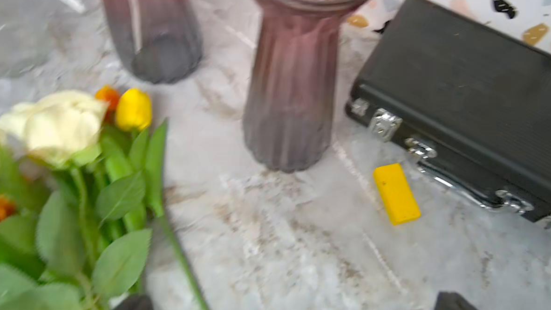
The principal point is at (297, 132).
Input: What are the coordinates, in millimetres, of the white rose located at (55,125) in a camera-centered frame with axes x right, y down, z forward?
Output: (-206, -4, 269)
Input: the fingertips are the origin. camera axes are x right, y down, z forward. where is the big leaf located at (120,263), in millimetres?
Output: (-142, 50, 158)
